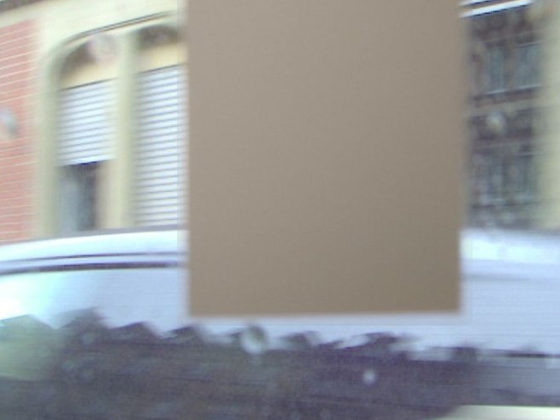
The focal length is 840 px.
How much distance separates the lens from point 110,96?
26.4ft

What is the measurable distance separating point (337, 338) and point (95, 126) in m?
6.86

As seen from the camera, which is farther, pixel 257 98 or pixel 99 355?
pixel 257 98

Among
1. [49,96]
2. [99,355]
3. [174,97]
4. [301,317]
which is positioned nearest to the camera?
[301,317]

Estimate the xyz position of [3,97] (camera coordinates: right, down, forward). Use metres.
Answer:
(-2.71, -1.05, 8.68)

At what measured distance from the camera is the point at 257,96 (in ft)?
22.2

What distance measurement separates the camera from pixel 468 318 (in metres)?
1.49

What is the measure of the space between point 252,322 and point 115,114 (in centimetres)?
615

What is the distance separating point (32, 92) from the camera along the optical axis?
8.43m

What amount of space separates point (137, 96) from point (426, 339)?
6472 millimetres

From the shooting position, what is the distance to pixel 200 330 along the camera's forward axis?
179 centimetres

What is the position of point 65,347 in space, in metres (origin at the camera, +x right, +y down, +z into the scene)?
(-0.50, 0.31, 1.97)

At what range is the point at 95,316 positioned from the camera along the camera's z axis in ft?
6.62

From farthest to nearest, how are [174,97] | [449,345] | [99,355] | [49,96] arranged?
1. [49,96]
2. [174,97]
3. [99,355]
4. [449,345]

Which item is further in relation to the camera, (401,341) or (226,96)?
(226,96)

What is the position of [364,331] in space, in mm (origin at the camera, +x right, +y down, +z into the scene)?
(161, 221, 1571)

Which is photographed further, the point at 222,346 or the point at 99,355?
the point at 99,355

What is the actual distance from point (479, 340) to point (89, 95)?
23.5 ft

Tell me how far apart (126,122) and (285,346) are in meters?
6.18

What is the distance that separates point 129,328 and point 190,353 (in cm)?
19

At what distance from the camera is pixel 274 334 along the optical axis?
1676mm

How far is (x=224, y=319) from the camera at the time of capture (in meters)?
1.71

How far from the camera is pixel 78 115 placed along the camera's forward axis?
27.1 ft
